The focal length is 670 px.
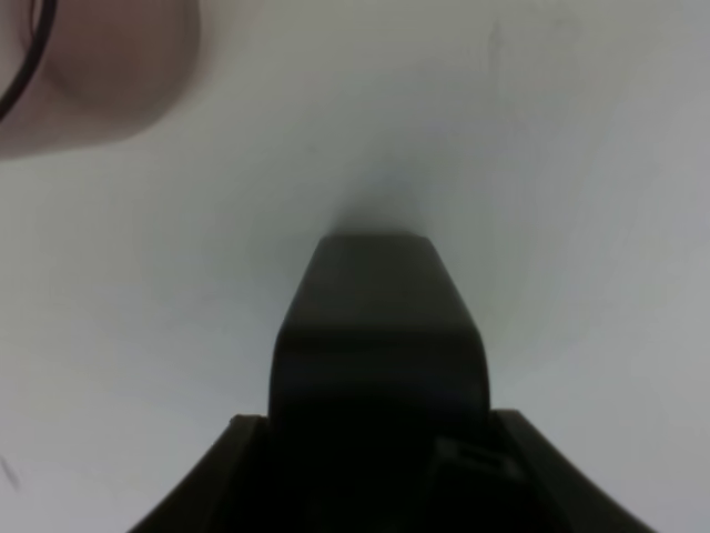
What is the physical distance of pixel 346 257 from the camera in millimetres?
171

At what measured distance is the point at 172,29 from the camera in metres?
0.185

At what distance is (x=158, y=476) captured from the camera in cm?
21.8

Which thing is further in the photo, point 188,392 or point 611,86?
point 188,392

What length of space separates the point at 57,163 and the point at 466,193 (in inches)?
4.66

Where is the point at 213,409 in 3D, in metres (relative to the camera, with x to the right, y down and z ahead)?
(-0.046, 0.043, 0.212)

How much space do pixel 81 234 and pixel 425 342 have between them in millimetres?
131

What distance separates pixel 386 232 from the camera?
0.199 meters

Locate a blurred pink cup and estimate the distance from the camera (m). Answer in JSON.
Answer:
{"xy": [101, 67], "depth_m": 0.190}

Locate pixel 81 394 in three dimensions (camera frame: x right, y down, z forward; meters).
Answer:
(-0.087, 0.039, 0.213)

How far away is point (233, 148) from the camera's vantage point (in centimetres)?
19.2

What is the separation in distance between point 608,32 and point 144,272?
0.148 metres

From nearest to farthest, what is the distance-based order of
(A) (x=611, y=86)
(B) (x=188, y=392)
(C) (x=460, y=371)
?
1. (C) (x=460, y=371)
2. (A) (x=611, y=86)
3. (B) (x=188, y=392)

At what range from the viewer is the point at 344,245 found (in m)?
0.183

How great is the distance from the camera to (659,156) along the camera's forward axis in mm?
192

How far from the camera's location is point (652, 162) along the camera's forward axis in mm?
193

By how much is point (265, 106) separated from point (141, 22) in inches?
1.56

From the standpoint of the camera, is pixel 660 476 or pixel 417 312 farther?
pixel 660 476
